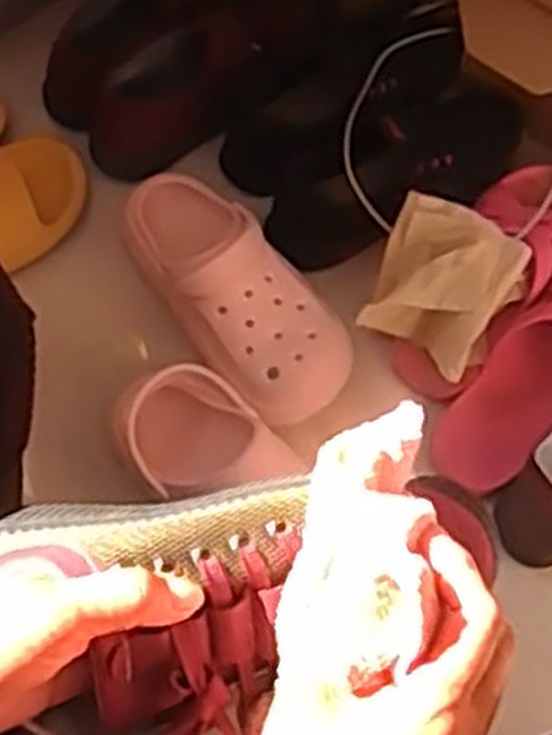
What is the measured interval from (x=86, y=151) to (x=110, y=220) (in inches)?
4.25

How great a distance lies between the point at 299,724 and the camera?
0.40 meters

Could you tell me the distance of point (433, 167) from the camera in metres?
0.96

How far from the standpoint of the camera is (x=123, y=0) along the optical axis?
102.0 cm

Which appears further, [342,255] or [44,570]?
[342,255]

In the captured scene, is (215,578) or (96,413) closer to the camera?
(215,578)

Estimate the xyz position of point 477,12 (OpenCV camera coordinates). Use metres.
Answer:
(0.168, -0.297, 0.886)

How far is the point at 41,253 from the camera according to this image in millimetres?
955

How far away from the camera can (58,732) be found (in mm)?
462

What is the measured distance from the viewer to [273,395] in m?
0.86

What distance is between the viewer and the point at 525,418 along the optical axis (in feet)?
2.96

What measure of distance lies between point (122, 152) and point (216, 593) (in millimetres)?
680

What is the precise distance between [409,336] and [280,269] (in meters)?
0.12

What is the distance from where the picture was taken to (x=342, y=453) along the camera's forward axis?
444 mm

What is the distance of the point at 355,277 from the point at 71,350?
10.33 inches

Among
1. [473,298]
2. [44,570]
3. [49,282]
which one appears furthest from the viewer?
[49,282]

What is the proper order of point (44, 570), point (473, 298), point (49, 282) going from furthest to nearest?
1. point (49, 282)
2. point (473, 298)
3. point (44, 570)

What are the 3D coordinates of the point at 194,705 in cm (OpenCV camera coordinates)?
(-3.1, 12.9, 42.8)

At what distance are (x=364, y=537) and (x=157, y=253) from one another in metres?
0.56

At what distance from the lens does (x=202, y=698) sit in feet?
1.41

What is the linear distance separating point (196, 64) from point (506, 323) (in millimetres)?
367

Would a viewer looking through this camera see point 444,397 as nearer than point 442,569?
No

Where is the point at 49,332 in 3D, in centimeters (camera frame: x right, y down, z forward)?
(-20.2, -3.3, 96.5)
